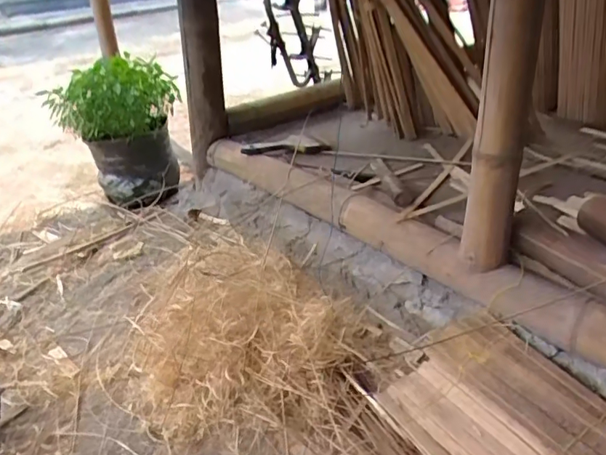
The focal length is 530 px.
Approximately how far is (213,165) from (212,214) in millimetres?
123

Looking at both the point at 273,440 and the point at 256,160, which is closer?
the point at 273,440

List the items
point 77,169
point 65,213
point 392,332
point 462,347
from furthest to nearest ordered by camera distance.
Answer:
point 77,169, point 65,213, point 392,332, point 462,347

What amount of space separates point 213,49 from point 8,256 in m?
0.711

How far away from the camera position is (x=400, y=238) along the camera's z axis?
95.0cm

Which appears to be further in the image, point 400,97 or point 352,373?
point 400,97

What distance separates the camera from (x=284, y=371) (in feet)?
2.587

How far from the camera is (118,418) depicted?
0.824 metres

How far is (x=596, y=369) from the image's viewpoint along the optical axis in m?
0.709

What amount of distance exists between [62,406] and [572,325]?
0.780 m

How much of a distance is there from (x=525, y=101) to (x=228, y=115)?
774 millimetres

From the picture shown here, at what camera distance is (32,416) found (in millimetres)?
821

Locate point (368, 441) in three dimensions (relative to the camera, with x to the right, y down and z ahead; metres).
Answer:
(0.090, 0.292, 0.721)

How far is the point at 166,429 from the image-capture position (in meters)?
0.786

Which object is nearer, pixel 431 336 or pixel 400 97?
pixel 431 336

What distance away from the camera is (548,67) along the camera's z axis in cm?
138.7

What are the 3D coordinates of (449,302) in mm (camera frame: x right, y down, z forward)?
(244, 124, 880)

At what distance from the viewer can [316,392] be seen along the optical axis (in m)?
0.777

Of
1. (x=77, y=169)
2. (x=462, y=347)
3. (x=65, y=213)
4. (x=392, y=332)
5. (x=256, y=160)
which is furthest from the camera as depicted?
(x=77, y=169)

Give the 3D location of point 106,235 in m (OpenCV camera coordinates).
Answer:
(-0.478, 0.019, 1.285)

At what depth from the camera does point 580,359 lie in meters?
0.729

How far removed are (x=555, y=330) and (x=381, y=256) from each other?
329mm

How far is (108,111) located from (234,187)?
39.4 centimetres
